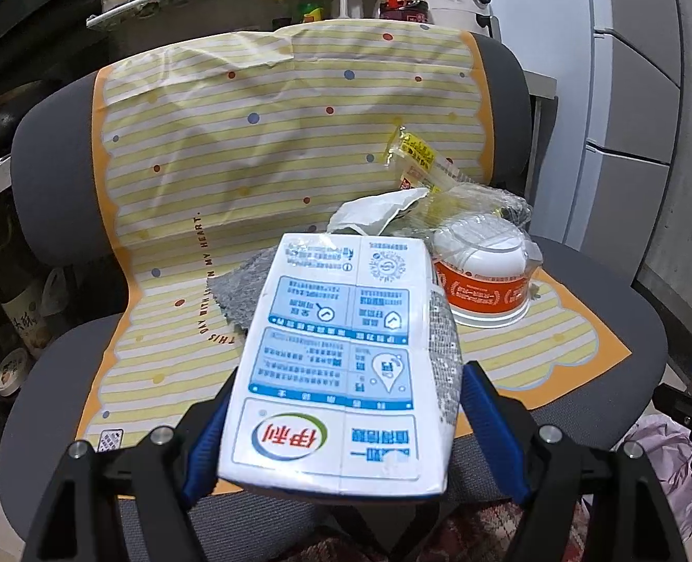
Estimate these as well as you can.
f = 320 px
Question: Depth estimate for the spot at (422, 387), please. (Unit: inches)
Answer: That's 3.8 in.

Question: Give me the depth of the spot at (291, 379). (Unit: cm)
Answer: It's 9.5 cm away.

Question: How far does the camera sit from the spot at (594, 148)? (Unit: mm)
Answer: Close to 483 mm.

